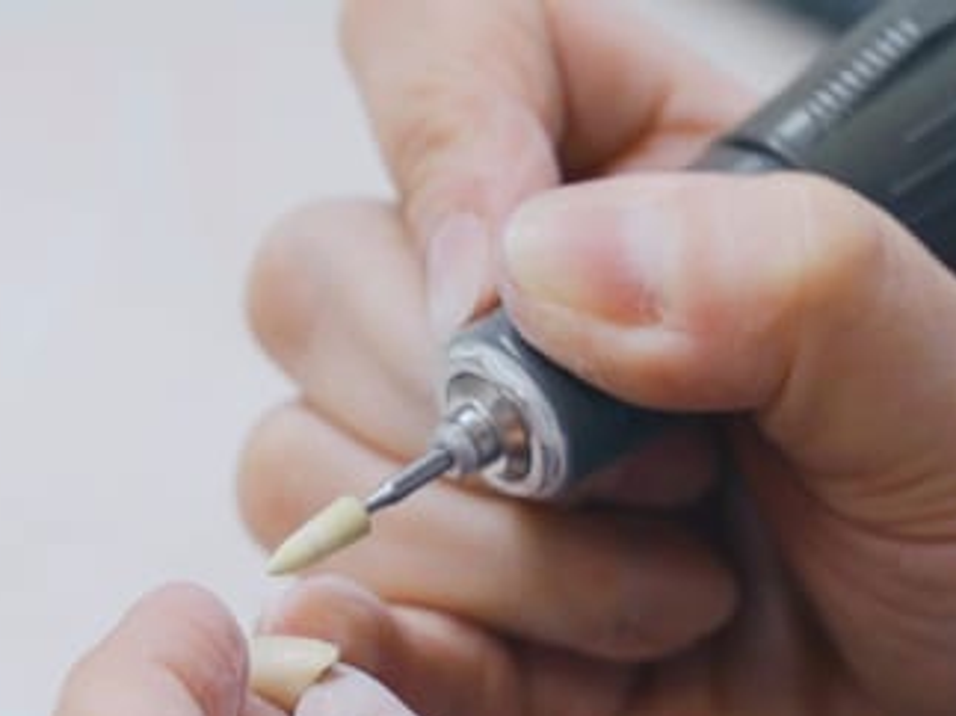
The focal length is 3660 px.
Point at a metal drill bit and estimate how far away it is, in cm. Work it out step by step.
Location: (353, 516)
Opposite edges: (267, 569), (451, 454)
Size in the image = √((451 − 267)² + (569 − 454)²) = 217 px
Physical size ≈ 2.4 cm
Distance from the camera = focal length × physical size / size in the image = 3660 × 2.4 / 217 = 40.5 cm
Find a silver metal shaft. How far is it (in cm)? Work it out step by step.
Location: (412, 477)
Opposite edges: (368, 507), (451, 454)
Size in the image = √((451 − 368)² + (507 − 454)²) = 98 px
Physical size ≈ 1.1 cm
Distance from the camera = focal length × physical size / size in the image = 3660 × 1.1 / 98 = 41.1 cm
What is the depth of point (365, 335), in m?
0.48
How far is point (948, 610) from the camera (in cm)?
45.7
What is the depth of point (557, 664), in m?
0.49
